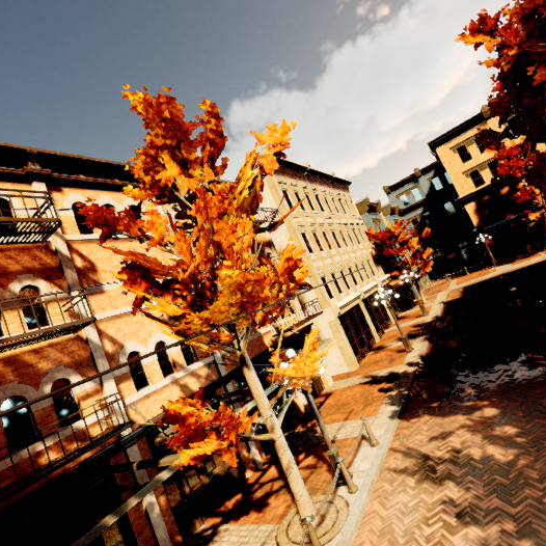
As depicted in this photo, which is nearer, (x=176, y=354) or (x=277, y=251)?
(x=176, y=354)

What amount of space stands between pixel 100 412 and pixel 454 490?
8500mm

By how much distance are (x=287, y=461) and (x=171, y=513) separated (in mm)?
3972

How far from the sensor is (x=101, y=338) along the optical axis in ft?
31.1

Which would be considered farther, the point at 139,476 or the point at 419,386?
the point at 419,386

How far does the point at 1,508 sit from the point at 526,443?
11.2 meters

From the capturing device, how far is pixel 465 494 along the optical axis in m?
6.89

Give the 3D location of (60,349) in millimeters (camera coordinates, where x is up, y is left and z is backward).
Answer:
(-1920, 5394, -8604)

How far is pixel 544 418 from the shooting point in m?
8.09

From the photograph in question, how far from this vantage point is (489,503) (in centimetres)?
641

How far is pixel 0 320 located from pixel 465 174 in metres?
40.2

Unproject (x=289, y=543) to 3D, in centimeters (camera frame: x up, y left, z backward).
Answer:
(-599, -37, -752)

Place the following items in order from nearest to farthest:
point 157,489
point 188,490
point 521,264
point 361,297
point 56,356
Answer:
point 56,356
point 157,489
point 188,490
point 361,297
point 521,264

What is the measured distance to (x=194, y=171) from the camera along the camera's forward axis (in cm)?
824

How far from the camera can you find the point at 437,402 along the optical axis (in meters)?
11.2

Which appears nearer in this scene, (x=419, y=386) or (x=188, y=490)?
(x=188, y=490)

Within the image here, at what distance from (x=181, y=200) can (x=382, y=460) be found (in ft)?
29.2

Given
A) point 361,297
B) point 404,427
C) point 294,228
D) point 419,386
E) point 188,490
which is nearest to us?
point 188,490

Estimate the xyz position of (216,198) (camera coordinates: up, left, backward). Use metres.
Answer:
(1.43, 1.07, -6.31)

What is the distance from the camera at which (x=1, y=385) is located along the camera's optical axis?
745cm

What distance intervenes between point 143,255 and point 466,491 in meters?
8.24

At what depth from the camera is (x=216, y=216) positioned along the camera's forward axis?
6.53 metres

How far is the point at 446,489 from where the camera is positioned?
23.8 ft
